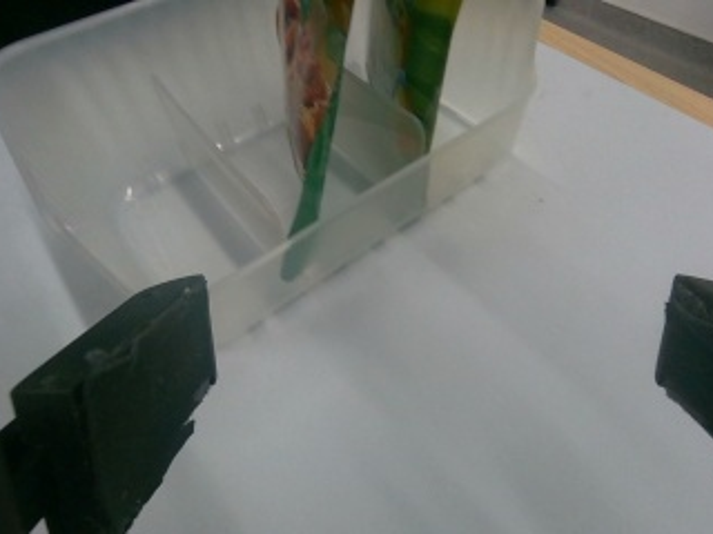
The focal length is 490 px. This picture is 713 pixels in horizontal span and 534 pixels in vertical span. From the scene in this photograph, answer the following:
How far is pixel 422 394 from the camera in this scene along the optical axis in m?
0.205

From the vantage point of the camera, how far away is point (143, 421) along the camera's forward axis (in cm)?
7.1

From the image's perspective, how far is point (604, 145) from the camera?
287 millimetres

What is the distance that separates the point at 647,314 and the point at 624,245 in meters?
0.042

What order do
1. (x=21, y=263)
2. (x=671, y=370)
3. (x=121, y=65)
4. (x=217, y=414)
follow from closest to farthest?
(x=671, y=370), (x=217, y=414), (x=121, y=65), (x=21, y=263)

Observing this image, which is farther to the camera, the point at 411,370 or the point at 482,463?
the point at 411,370

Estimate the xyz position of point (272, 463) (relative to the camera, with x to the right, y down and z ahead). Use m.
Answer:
(-0.033, 0.078, 0.195)

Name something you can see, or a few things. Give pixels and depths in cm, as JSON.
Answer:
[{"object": "bin", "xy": [125, 123], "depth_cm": 27.0}, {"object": "pouch", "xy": [313, 114], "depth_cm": 19.0}]

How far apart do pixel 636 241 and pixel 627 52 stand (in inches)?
62.46

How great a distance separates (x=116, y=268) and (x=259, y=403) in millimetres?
115

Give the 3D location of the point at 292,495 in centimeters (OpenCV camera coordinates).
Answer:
(-2.4, 8.8, 18.8)

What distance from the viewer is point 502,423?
0.194m

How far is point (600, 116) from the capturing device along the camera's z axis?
0.303 m

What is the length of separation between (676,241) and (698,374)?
0.657 ft

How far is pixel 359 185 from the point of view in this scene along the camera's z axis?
0.284 m

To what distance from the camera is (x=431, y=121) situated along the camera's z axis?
0.209 meters

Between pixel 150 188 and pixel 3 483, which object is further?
pixel 150 188

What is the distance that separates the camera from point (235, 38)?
0.278 meters
